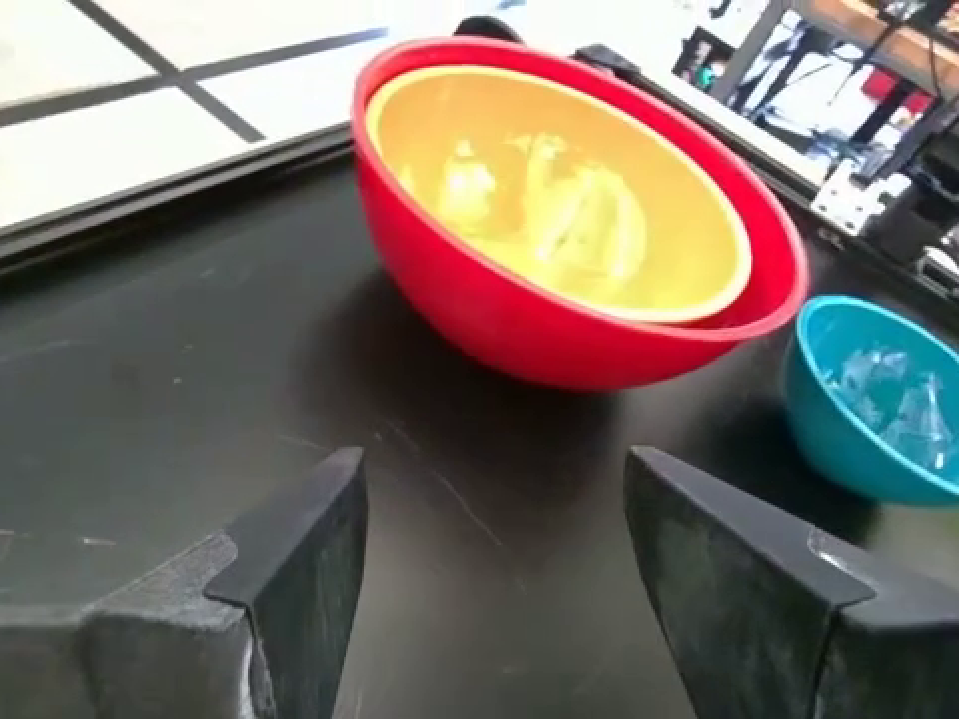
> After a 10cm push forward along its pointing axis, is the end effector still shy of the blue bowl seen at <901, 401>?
Yep.
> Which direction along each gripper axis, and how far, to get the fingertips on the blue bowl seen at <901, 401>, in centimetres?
It's 30.6cm right, 11.6cm down and 30.8cm forward in the gripper's frame.
